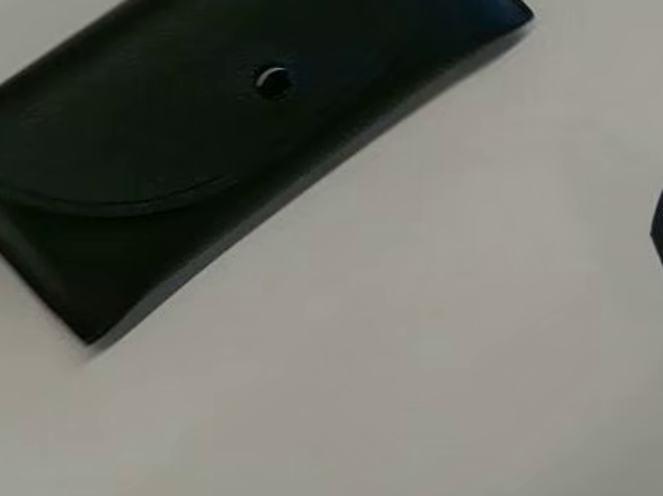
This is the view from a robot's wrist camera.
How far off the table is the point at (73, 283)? It's 21 mm up.
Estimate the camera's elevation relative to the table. The camera is at 271 mm.
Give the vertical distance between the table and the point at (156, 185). Its height is 31 mm.
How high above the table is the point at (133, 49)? Its height is 41 mm.
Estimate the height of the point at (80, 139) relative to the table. Its height is 38 mm.
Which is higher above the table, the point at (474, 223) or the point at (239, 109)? It's the point at (239, 109).
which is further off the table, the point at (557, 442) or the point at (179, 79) It's the point at (179, 79).
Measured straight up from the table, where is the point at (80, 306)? Its height is 17 mm.
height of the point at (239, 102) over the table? It's 33 mm up.
